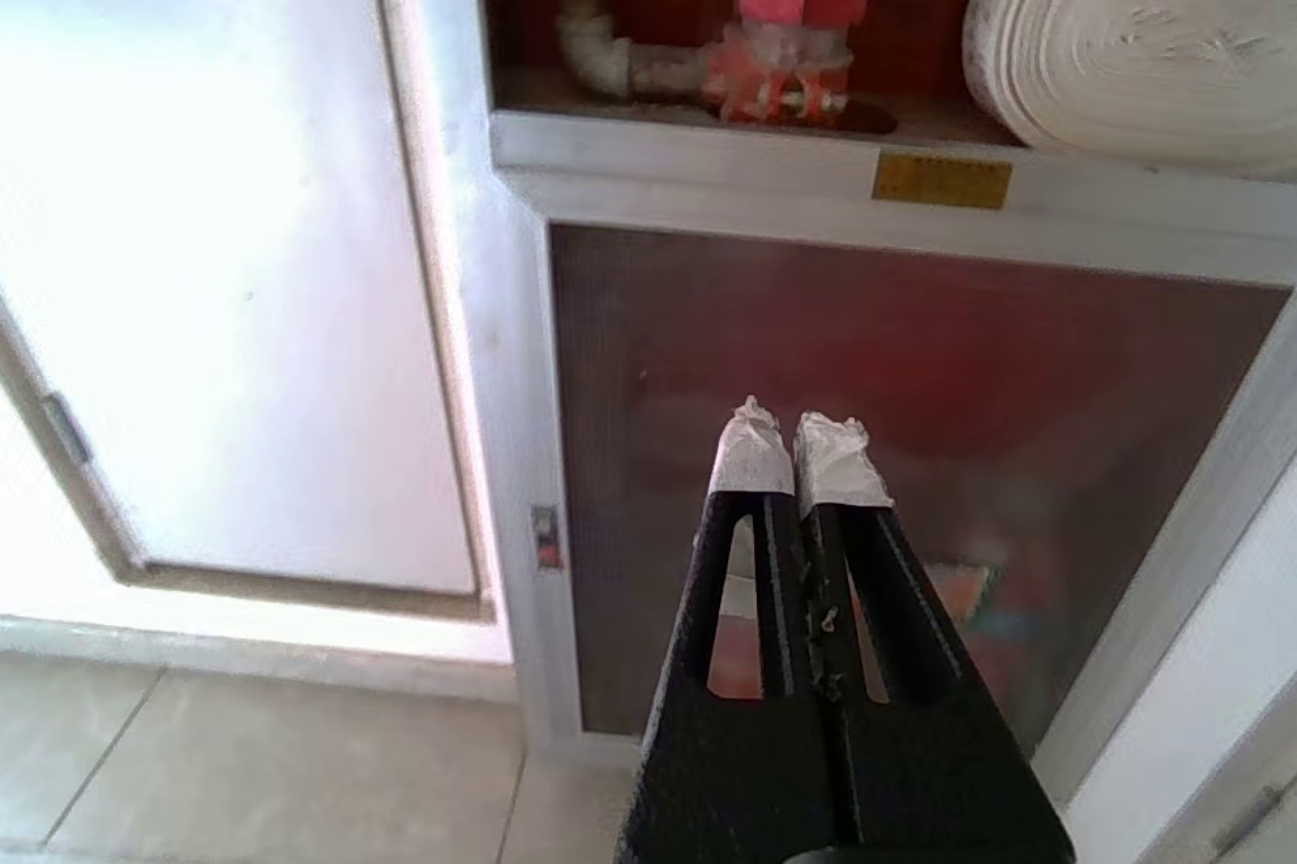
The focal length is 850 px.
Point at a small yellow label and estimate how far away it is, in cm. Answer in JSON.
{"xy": [938, 180], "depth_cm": 59.9}
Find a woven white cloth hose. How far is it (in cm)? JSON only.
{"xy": [1228, 86], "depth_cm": 58.1}
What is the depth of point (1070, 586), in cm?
85.0
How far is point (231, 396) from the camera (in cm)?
104.2
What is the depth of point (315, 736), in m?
1.285
